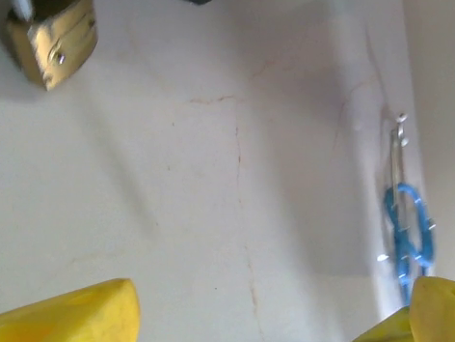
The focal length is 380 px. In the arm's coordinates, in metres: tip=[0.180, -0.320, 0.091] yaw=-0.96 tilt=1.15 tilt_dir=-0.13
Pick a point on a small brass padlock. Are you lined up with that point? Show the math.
Small brass padlock: pixel (51, 32)
Where the gripper would land if it went straight down: (95, 289)
Error right in the picture ≈ -0.039 m
Error up in the picture ≈ 0.074 m
Picture right, in the arm's axes = (cos(yaw), sin(yaw)) = (cos(-0.96), sin(-0.96)) = (0.574, -0.819)
Picture up, in the arm's axes = (-sin(yaw), cos(yaw)) = (0.819, 0.574)
Move = error right × picture right + error up × picture up = -0.039 × (0.574, -0.819) + 0.074 × (0.819, 0.574) = (0.038, 0.074) m
New position = tip + move = (0.180, -0.320) + (0.038, 0.074) = (0.218, -0.246) m
Distance to move = √(0.038² + 0.074²) = 0.083 m
Lined up (within 0.02 m)? 0.083 ≥ 0.02, so no
